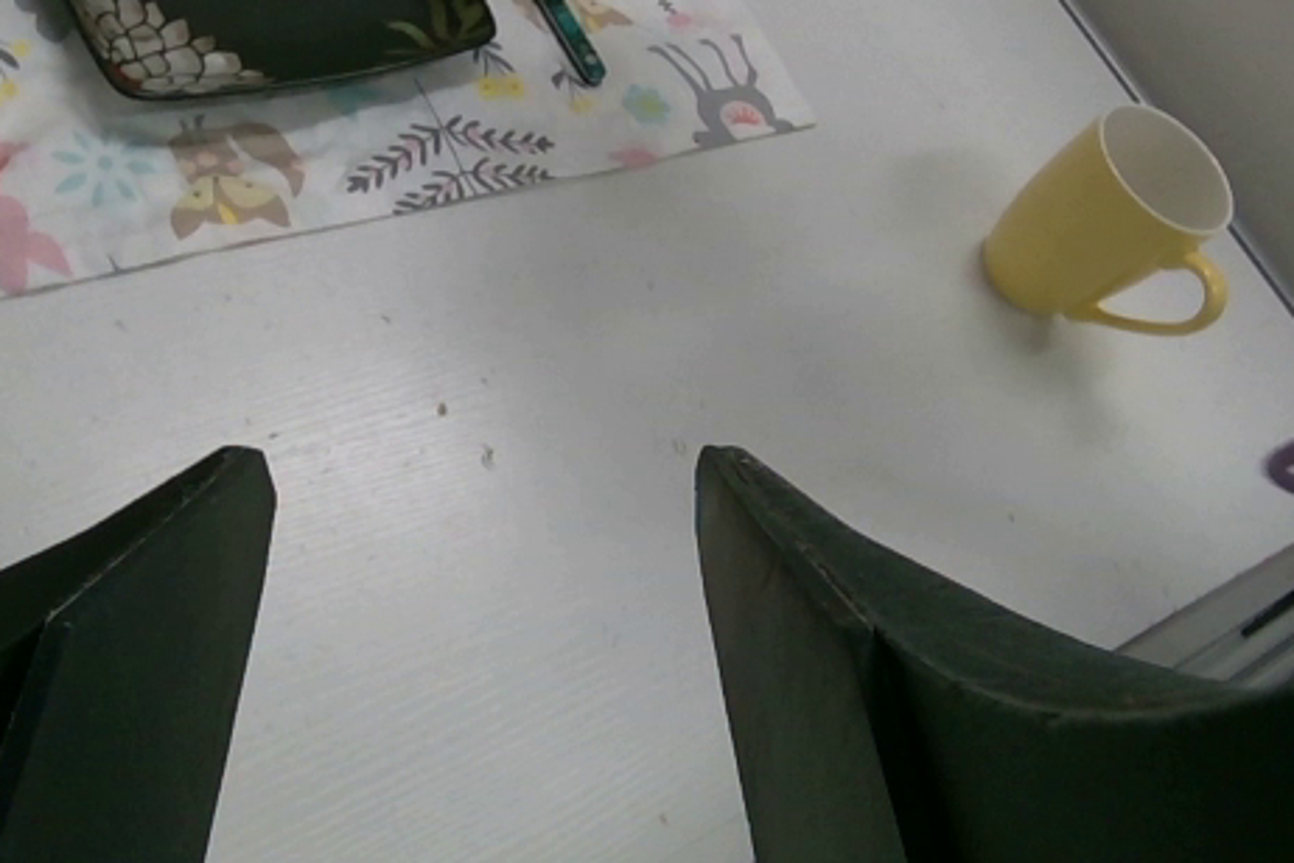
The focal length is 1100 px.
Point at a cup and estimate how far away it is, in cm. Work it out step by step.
Location: (1118, 211)
Endpoints: (1097, 319), (1132, 106)
Apparent size = √((1132 − 1097)² + (319 − 106)²) = 216 px
True size ≈ 11.2 cm
Depth = focal length × true size / apparent size = 1100 × 11.2 / 216 = 57.0 cm
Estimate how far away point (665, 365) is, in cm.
50.4
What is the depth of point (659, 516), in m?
0.47
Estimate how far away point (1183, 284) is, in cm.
66.8
